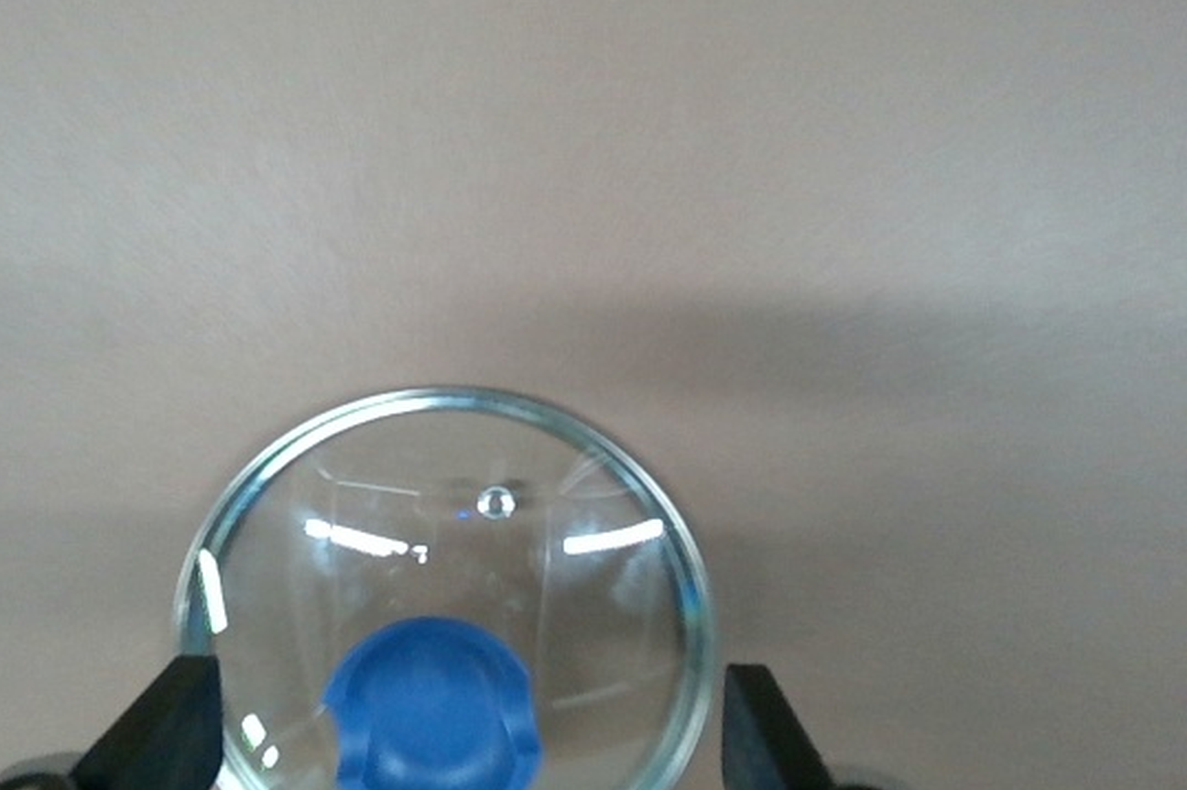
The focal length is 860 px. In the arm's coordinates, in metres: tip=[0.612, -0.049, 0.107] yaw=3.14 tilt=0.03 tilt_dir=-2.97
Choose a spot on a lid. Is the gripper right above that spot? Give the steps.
Lid: pixel (443, 588)
Going straight down, the gripper lands at: (485, 554)
Offset right in the image ≈ -0.014 m
Offset up in the image ≈ -0.011 m
Image right, in the arm's axes = (cos(yaw), sin(yaw)) = (cos(3.14), sin(3.14)) = (-1.000, 0.002)
Image up, in the arm's axes = (-sin(yaw), cos(yaw)) = (-0.002, -1.000)
Move = offset right × image right + offset up × image up = -0.014 × (-1.000, 0.002) + (-0.011) × (-0.002, -1.000) = (0.014, 0.011) m
Target = tip + move = (0.612, -0.049) + (0.014, 0.011) = (0.626, -0.038) m
Distance to move = √(0.014² + 0.011²) = 0.018 m
Lined up (within 0.02 m)? 0.018 < 0.02, so yes
